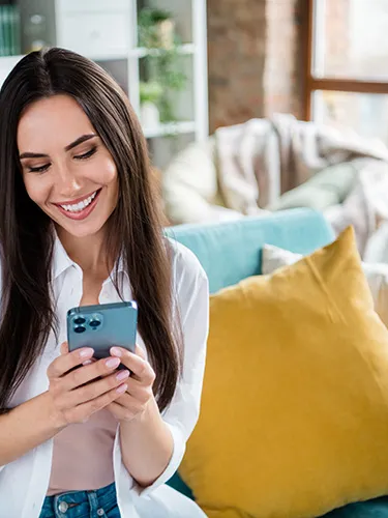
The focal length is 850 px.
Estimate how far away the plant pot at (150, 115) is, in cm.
422.3
